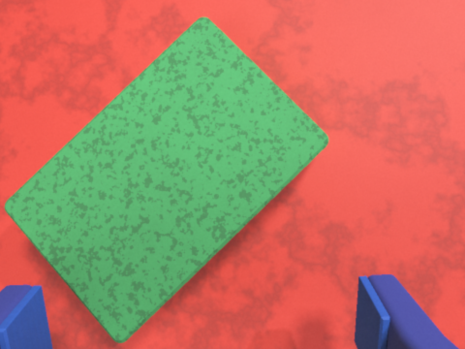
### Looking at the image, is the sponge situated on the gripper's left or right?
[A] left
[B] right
A

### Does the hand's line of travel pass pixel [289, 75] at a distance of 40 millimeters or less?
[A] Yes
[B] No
B

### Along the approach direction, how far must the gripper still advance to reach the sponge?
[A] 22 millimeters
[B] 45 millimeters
A

